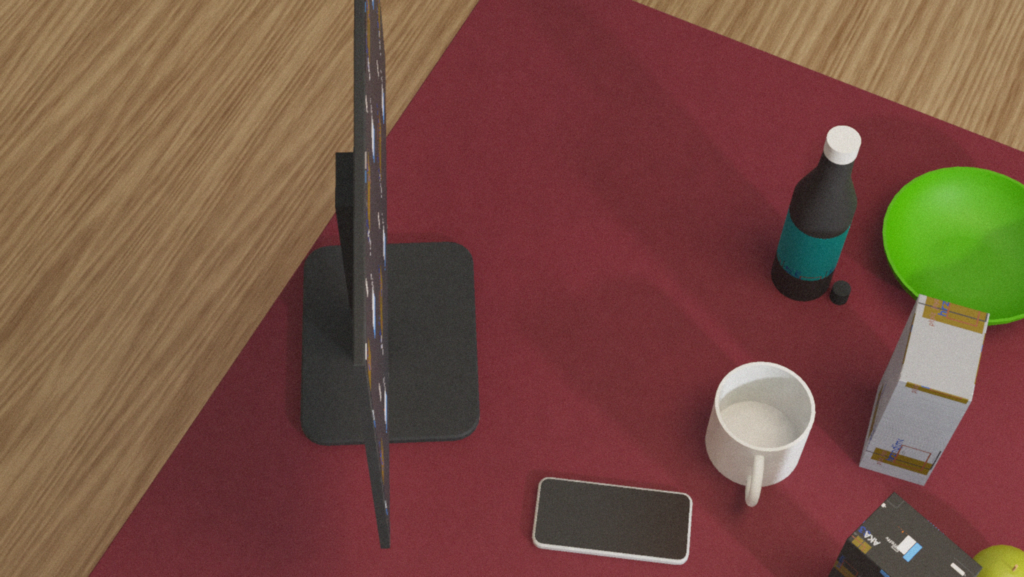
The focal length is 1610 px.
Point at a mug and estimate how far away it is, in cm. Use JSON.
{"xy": [760, 421], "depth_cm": 153.4}
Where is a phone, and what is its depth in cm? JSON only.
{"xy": [612, 520], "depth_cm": 147.5}
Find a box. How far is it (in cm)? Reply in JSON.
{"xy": [924, 389], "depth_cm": 136.5}
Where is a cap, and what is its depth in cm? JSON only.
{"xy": [840, 292], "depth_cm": 159.3}
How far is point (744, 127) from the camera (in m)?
1.72
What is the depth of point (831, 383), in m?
1.56
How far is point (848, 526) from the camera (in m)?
1.48
